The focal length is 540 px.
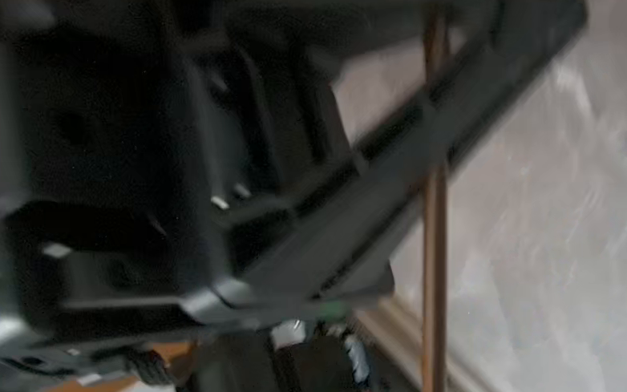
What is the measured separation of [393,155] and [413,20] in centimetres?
3.1

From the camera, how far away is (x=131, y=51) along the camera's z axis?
112 millimetres

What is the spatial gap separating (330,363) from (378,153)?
0.354 metres

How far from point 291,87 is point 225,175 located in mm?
27

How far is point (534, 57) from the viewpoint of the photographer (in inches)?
3.74

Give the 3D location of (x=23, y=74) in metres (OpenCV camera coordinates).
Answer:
(-0.046, -0.018, 0.102)

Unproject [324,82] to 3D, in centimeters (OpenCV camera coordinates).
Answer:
(0.4, -2.5, 13.4)

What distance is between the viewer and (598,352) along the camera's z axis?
0.229m

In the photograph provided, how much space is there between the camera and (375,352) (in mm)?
423

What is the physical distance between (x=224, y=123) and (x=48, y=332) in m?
0.045

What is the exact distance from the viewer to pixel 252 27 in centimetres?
11.8

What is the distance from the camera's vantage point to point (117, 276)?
0.105 meters

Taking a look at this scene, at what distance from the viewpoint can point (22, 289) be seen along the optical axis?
0.093 m

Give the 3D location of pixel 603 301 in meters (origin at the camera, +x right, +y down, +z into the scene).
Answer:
(0.133, 0.045, 0.226)

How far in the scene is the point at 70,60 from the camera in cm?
10.9

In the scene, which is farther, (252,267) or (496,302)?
(496,302)

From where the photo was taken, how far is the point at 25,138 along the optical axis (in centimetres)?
9.9

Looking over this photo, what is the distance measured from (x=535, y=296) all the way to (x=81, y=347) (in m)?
0.226
